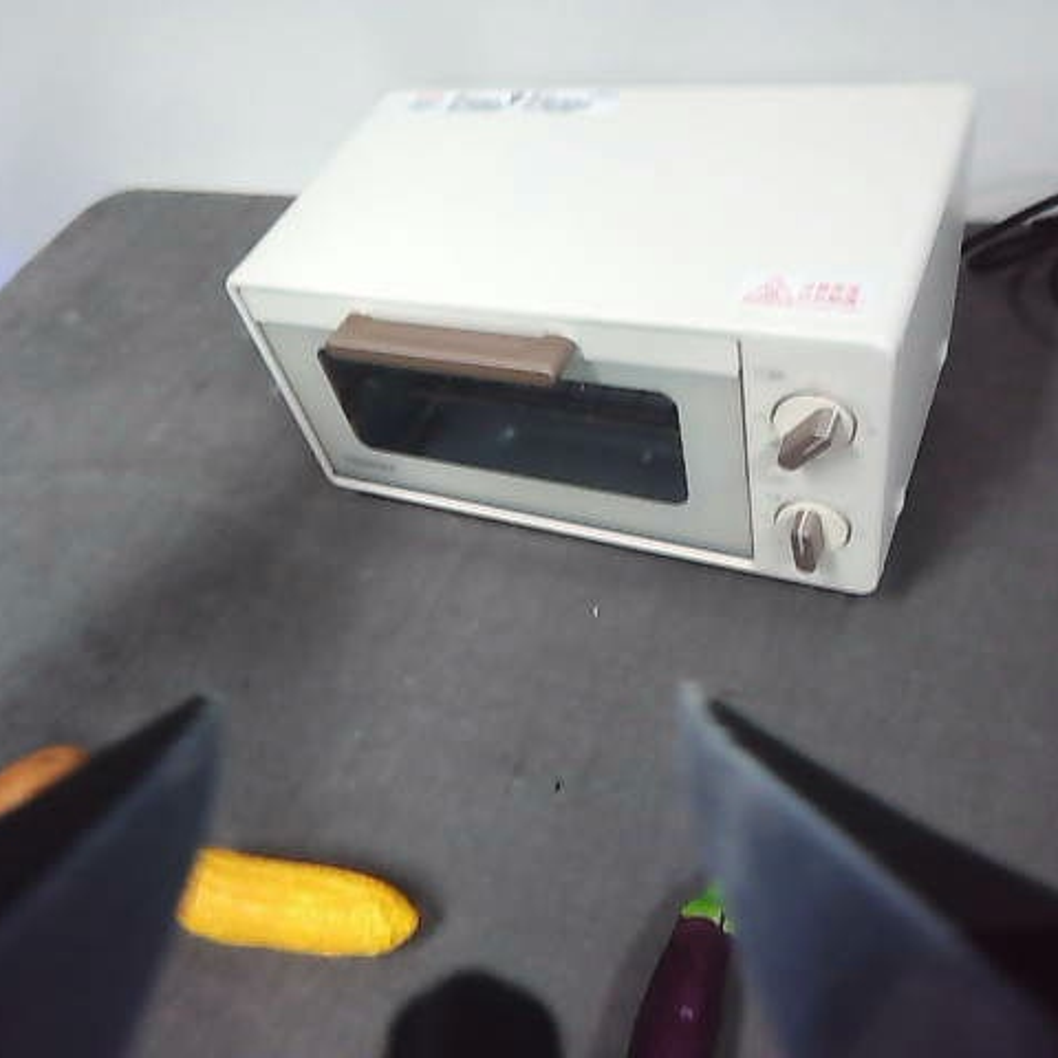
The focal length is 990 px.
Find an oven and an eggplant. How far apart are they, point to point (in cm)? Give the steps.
Oven: pixel (620, 331), depth ≈ 46.1 cm
Eggplant: pixel (691, 984), depth ≈ 43.4 cm
Offset in the image plane ≈ 29.1 cm
Depth offset = 46.1 - 43.4 = 2.7 cm
Straight-line distance = √(offset in the image plane² + depth offset²) = √(29.1² + 2.7²) = 29.2 cm
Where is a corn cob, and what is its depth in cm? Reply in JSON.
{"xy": [294, 904], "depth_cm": 49.0}
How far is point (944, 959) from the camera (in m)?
0.077
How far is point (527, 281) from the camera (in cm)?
49.1
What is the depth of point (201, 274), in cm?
95.6
